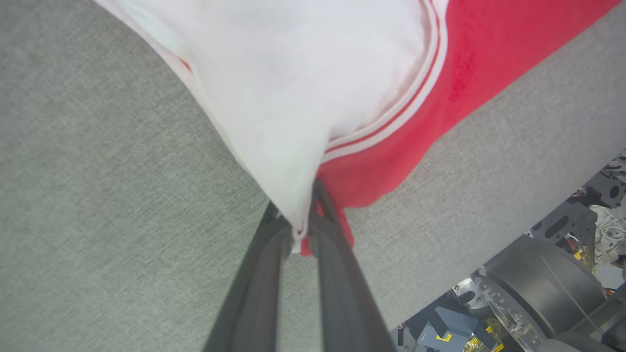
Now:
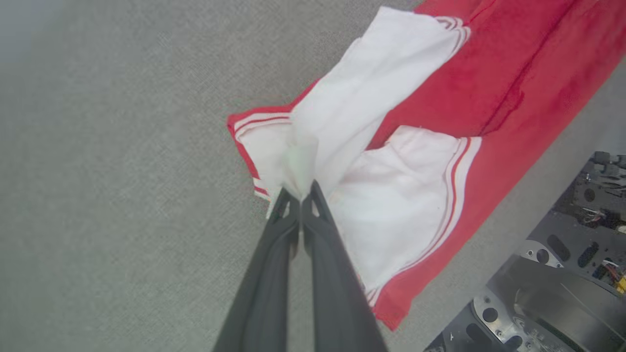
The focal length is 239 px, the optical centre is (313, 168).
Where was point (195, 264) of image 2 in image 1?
[105, 213]
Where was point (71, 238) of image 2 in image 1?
out of view
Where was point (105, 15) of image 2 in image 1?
out of view
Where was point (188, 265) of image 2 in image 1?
[94, 213]
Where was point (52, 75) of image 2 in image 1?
out of view
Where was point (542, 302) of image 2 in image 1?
[513, 271]
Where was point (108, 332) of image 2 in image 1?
out of view
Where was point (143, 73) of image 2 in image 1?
out of view
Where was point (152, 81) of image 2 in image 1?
out of view
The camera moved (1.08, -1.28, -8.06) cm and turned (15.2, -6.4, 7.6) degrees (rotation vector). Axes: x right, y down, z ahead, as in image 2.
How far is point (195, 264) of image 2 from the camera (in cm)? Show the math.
Match in image 1: (105, 213)
Lens distortion: too large to triangulate
Depth by eye: about 20.1 cm
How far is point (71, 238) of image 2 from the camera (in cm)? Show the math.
Match in image 1: out of view, so can't triangulate
Depth by eye: about 20.3 cm
